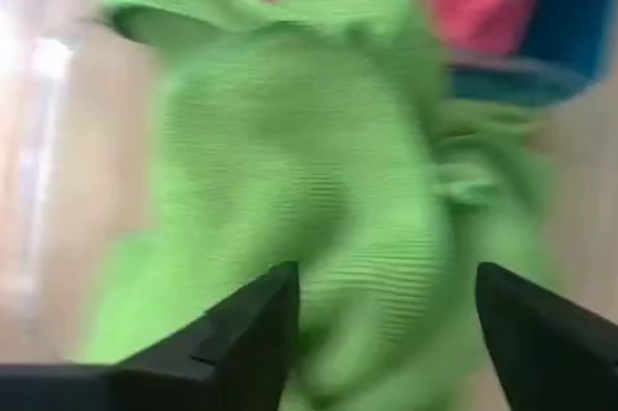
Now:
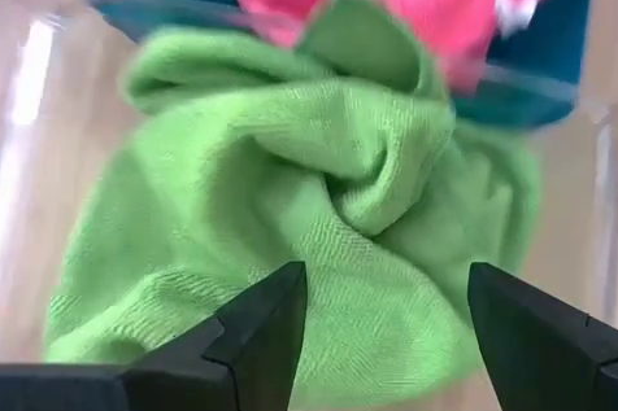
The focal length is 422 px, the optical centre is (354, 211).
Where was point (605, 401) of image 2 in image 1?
on the gripper
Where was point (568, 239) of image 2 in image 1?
[593, 206]
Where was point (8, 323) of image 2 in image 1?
[73, 256]
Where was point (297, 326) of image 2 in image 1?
on the gripper
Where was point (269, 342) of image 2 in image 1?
on the gripper
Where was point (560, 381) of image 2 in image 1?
on the gripper
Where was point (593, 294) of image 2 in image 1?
out of view
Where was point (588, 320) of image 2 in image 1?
on the gripper
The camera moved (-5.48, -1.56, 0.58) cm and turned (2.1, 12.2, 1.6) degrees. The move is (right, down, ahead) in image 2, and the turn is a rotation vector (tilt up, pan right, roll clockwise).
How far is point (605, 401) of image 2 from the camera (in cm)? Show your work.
Match in image 1: it moves with the camera, so can't triangulate
Depth ≈ 5.7 cm
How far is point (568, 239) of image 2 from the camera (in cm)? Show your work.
Match in image 1: (593, 206)
Lens distortion: small
Without the rotation = (593, 206) rotated by (-2.1, -12.2, -1.6) degrees = (486, 216)
Parallax in x = 486 - 568 = -82 px
Pixels from centre = 486 - 354 = 132 px
Depth = (focal length · move right - pixels from centre · move ahead) / parallax = (422 · (-5.48) - 132 · 0.58) / (-82) = (-2312.56 - 76.56) / (-82) = -2389.12 / (-82) = 29.1 cm
